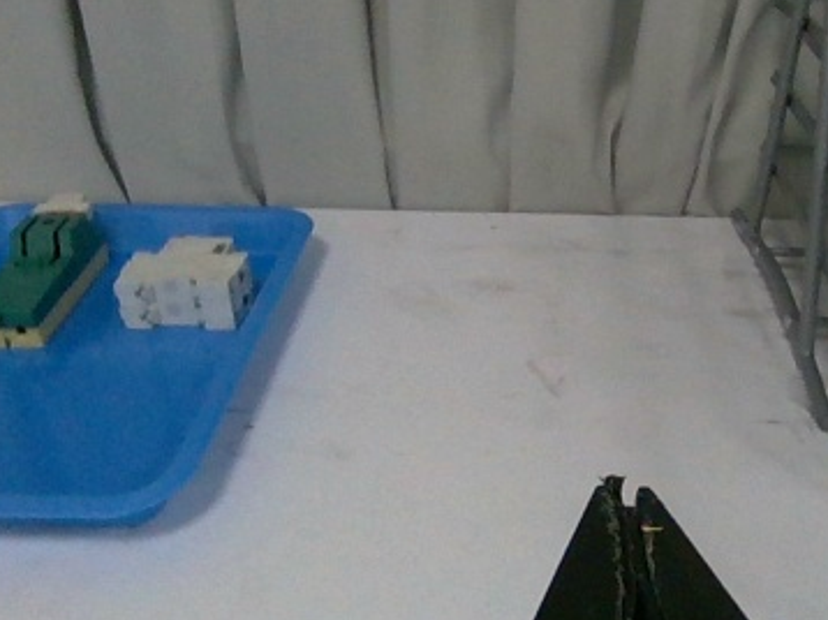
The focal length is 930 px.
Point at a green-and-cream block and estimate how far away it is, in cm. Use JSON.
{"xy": [35, 274], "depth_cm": 60.5}
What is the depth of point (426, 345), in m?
0.598
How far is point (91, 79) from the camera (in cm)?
71.3
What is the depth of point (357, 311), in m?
0.634
